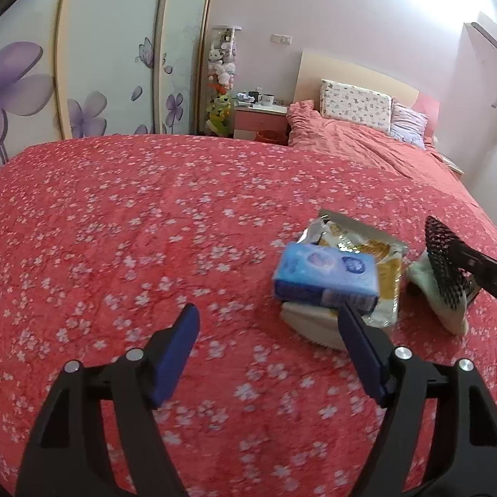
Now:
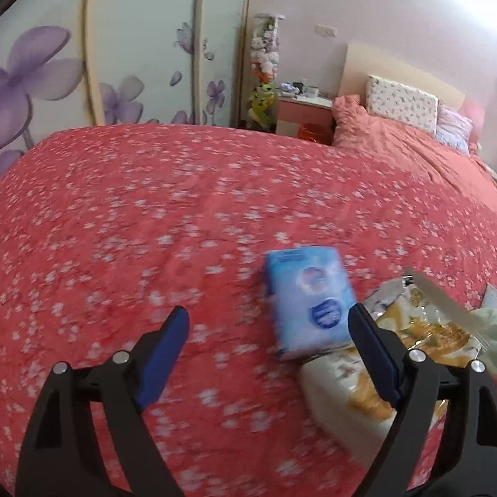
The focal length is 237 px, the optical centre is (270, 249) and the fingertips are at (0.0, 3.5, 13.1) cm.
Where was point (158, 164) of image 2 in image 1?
[126, 167]
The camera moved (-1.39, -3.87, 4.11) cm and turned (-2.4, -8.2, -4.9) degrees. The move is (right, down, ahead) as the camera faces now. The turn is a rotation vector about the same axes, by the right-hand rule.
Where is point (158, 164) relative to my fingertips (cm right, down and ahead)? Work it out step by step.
Same point in image 1: (126, 167)
Lens distortion: too large to triangulate
Depth by eye ≈ 25.3 cm
Right of the camera ≈ -13.6 cm
Down from the camera ≈ -10.4 cm
Offset = (right, down, depth) − fingertips = (-13.6, -10.4, 25.3) − (0.0, 3.5, 13.1) = (-13.6, -13.9, 12.2) cm
Is that point where the fingertips would close? no
